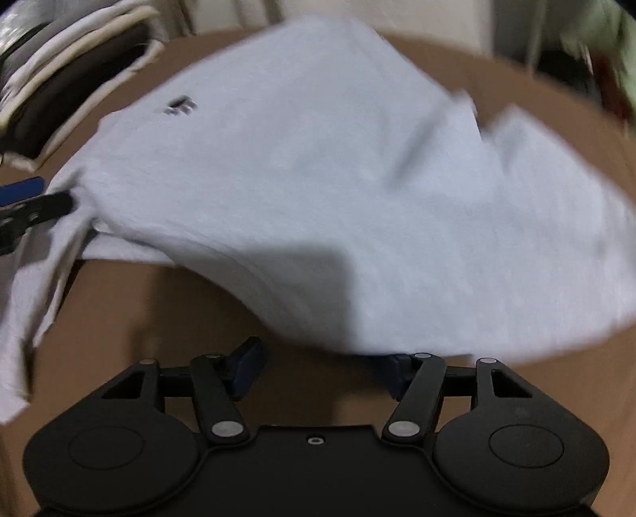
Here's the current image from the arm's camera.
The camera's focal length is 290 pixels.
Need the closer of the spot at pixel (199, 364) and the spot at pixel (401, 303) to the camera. the spot at pixel (199, 364)
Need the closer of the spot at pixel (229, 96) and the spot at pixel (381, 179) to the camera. the spot at pixel (381, 179)
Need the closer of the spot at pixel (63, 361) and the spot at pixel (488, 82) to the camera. the spot at pixel (63, 361)
